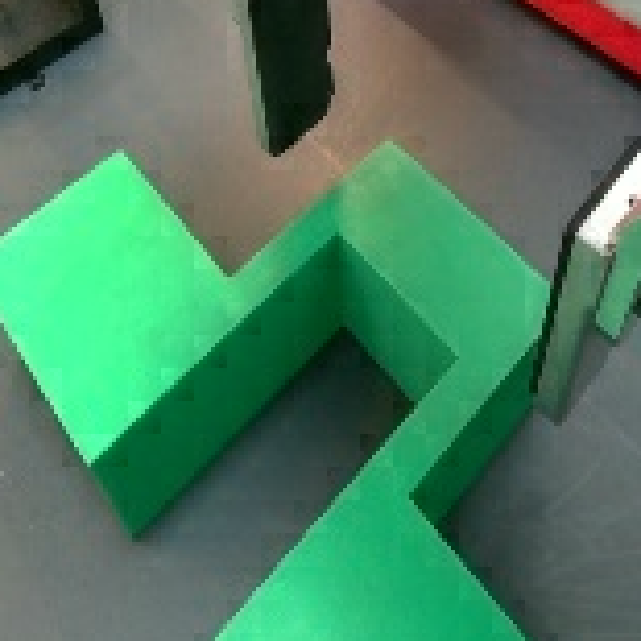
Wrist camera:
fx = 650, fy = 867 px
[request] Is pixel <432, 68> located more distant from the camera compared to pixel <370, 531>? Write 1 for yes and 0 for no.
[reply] 1
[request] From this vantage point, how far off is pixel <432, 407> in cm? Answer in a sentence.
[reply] The distance between the lens and pixel <432, 407> is 13.9 cm.
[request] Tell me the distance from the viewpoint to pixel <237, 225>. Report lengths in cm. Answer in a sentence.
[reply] The distance from the camera to pixel <237, 225> is 21.0 cm.
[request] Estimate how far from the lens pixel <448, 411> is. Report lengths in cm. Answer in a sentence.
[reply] Pixel <448, 411> is at a depth of 13.8 cm.
